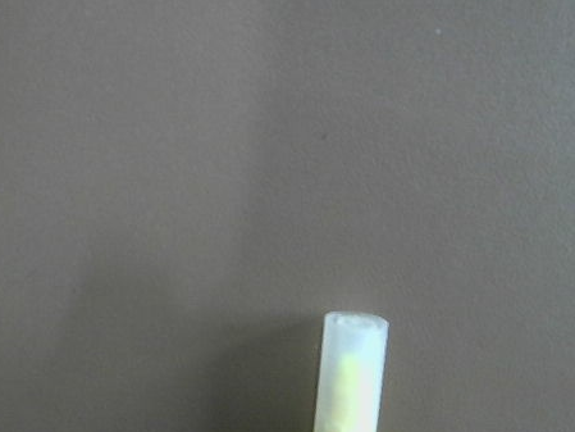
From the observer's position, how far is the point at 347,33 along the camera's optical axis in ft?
0.473

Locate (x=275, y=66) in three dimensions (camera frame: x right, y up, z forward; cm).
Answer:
(-0.3, 3.7, 14.4)

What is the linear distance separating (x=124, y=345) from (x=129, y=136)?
5.3cm

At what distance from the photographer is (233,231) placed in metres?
0.149

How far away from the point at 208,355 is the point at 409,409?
54mm

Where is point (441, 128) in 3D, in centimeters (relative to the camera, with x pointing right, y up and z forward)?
(3.8, 2.2, 14.8)

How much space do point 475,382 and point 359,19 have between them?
97 millimetres

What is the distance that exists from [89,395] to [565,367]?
12.4 centimetres

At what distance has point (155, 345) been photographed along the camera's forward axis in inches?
5.95

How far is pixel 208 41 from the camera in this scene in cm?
14.3

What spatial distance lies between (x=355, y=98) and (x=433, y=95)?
0.019 metres

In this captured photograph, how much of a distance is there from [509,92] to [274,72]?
5.8 centimetres

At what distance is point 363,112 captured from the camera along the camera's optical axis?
0.147m

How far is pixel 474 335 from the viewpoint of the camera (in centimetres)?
15.5

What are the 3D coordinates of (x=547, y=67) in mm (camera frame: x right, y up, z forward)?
(64, 37, 148)

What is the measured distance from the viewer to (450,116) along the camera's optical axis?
148 mm

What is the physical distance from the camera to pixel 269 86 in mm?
145

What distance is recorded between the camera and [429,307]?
153mm
